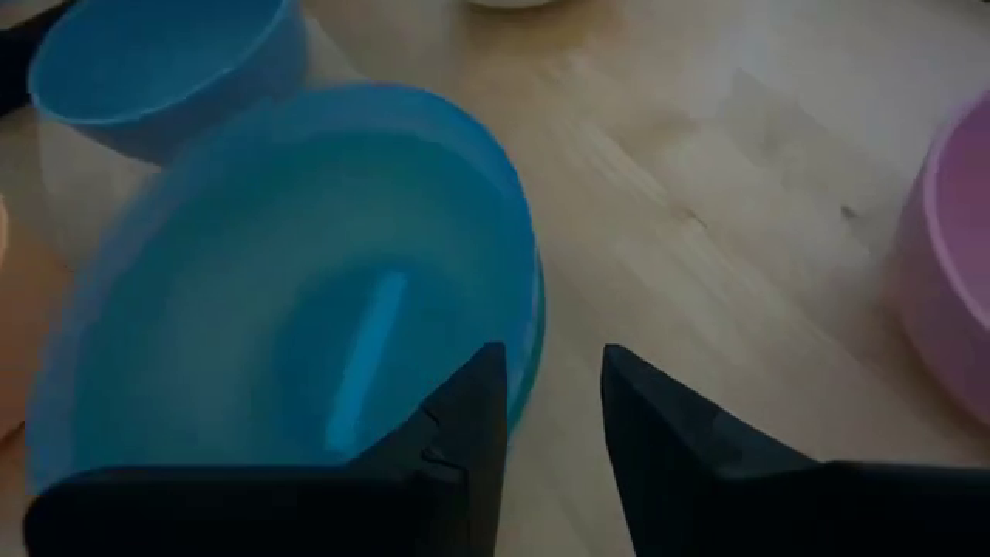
Q: In a left-to-right mirrored copy of this picture, which half holds the part of the pink bowl at (956, 314): left or right?
A: left
Q: Could the gripper sweep through the whole left half of the photo and hit the part of the pink bowl at (956, 314)?
A: no
